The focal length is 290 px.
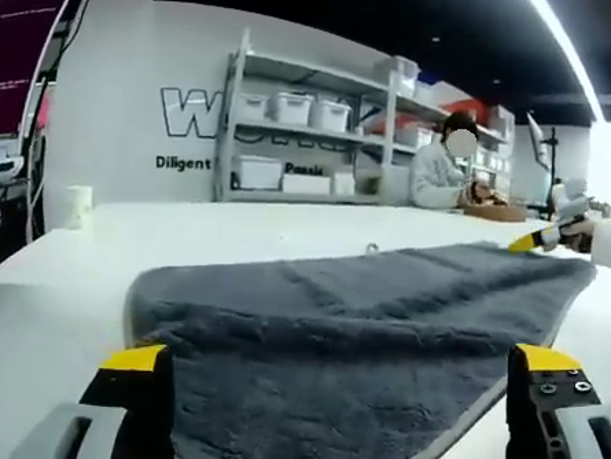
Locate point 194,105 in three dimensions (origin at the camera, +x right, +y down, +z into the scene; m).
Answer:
(-1.059, -1.133, 2.391)

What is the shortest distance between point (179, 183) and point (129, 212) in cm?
191.4

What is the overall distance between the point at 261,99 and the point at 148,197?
1.321m

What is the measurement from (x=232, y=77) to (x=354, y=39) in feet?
5.387

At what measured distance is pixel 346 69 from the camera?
2992 millimetres

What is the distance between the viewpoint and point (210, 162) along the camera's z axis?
2.582 meters

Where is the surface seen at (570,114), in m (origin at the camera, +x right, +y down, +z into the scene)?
(5.150, -2.278, 3.583)

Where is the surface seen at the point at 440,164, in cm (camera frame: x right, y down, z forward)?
(78.3, -38.4, 154.7)

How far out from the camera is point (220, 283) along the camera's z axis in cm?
28.9

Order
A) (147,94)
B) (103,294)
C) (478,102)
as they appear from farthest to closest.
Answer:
(478,102)
(147,94)
(103,294)

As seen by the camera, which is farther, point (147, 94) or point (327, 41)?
point (327, 41)

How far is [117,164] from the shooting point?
215.6 cm

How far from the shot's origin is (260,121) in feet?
6.980

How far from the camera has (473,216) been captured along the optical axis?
1.314 meters

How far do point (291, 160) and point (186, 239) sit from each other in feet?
8.413

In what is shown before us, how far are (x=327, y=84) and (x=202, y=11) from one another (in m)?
1.542

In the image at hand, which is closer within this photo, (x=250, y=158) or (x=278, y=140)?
(x=250, y=158)

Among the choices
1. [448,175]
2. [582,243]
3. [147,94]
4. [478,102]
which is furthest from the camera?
[478,102]

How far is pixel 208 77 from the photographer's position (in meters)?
2.381

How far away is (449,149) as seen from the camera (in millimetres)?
1572

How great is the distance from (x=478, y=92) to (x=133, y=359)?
5450 millimetres

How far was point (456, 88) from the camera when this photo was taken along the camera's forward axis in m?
4.014

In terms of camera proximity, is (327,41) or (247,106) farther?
(327,41)
